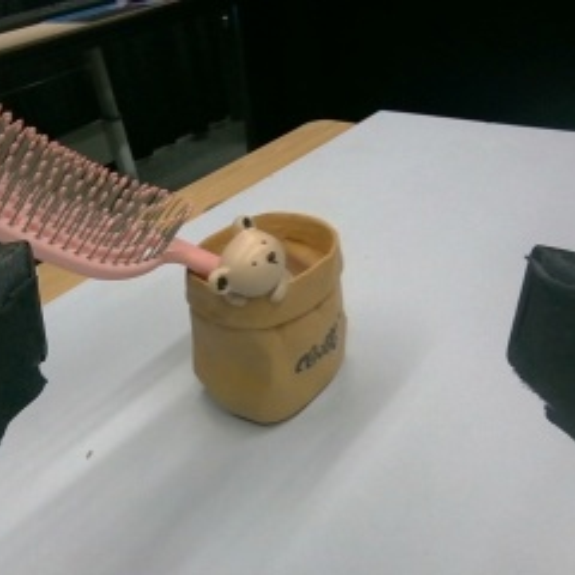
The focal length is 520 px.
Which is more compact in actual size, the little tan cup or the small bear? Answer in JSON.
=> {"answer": "small bear"}
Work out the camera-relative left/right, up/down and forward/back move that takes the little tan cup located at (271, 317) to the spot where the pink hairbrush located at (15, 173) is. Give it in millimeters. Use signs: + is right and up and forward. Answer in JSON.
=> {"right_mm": -92, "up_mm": 53, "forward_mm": -45}
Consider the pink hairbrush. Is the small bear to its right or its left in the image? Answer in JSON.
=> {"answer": "right"}
